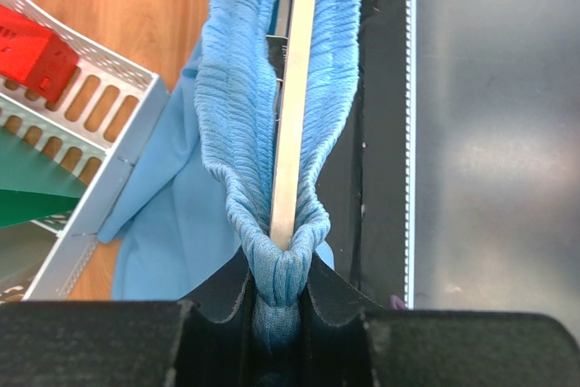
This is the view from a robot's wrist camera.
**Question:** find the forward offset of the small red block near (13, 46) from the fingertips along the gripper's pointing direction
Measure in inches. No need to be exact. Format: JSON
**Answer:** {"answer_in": 9}

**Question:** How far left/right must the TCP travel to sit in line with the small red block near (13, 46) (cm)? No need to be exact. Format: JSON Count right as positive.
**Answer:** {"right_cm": -25}

